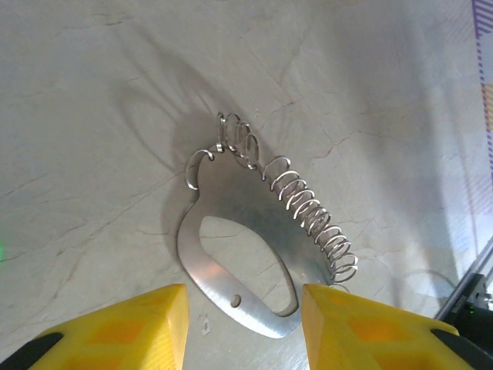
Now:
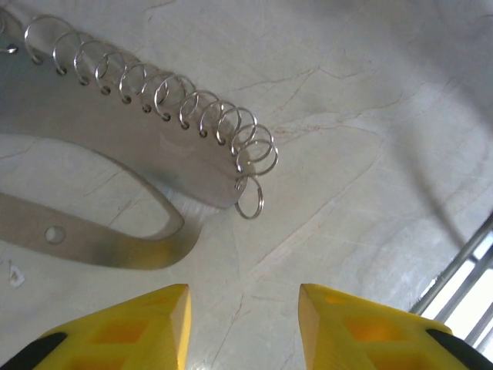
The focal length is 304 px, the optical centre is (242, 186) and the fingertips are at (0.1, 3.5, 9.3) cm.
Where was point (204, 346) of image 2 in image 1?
out of view
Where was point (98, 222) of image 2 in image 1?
[257, 296]
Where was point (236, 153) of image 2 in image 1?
[332, 265]
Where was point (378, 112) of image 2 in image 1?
[391, 255]
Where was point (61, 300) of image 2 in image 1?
[224, 350]
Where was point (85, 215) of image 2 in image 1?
[252, 289]
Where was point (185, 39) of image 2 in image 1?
[324, 183]
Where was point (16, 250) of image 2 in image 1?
[211, 306]
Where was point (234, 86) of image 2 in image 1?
[338, 220]
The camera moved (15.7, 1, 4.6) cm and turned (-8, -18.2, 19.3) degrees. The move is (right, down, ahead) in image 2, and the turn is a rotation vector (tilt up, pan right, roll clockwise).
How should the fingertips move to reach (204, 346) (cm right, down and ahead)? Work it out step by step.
In image 1: out of view, so can't triangulate
Depth ≈ 15.3 cm
Right of the camera = (x - centre x) · depth / focal length = (204 - 242) · 15.3 / 304 = -1.9 cm
Down from the camera = (y - centre y) · depth / focal length = (346 - 186) · 15.3 / 304 = 8.1 cm
From the fingertips = (right, down, depth) - fingertips = (-1.9, 8.1, 15.3) - (0.1, 3.5, 9.3) = (-2.0, 4.6, 6.0) cm
Between the fingers? no
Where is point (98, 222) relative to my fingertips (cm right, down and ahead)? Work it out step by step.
In image 1: (257, 296)
Lens distortion: small
Corrected for the turn = (257, 296) rotated by (8, 18.2, -19.3) degrees = (386, 230)
Shift in x = 386 - 98 = 288 px
Pixels from centre = 386 - 242 = 144 px
Depth = (focal length · move right - pixels from centre · move ahead) / shift = (304 · 15.7 - 144 · 4.6) / 288 = (4772.8 - 662.4) / 288 = 4110.4 / 288 = 14.3 cm
Right of the camera = (x - centre x) · depth / focal length = (98 - 242) · 14.3 / 304 = -6.8 cm
Down from the camera = (y - centre y) · depth / focal length = (222 - 186) · 14.3 / 304 = 1.7 cm
From the fingertips = (right, down, depth) - fingertips = (-6.8, 1.7, 14.3) - (0.1, 3.5, 9.3) = (-6.9, -1.8, 5.0) cm
Between the fingers? no
